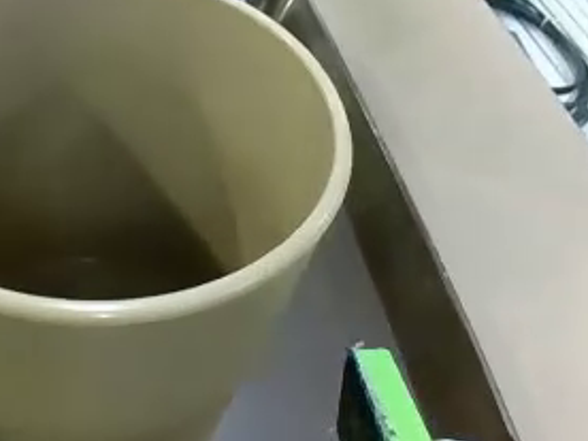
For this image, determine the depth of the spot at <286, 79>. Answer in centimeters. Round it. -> 12 cm
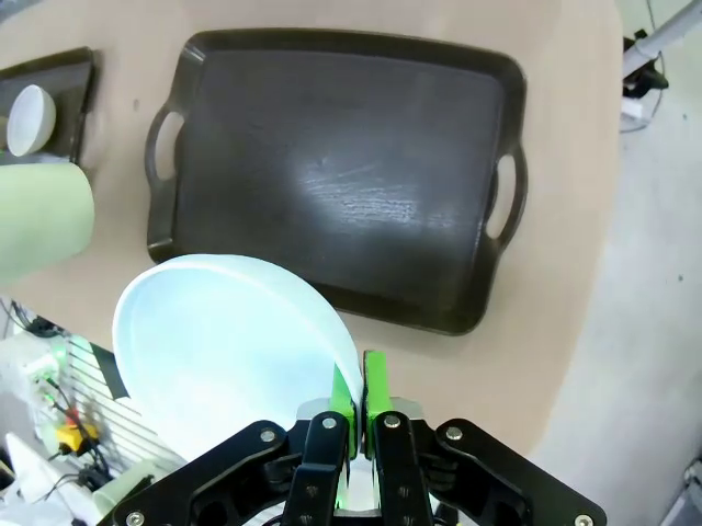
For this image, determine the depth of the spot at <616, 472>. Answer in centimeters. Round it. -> 128 cm
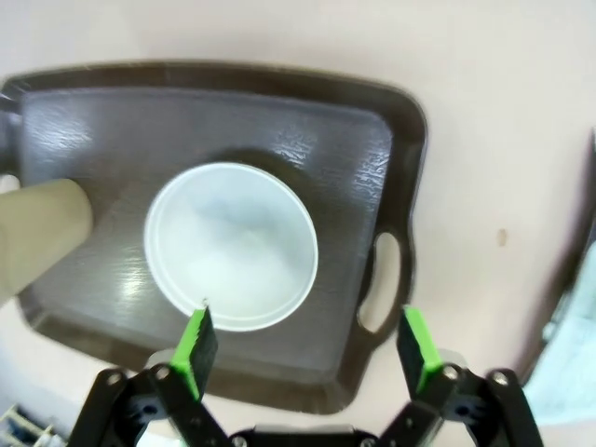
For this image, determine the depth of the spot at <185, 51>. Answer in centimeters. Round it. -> 22 cm
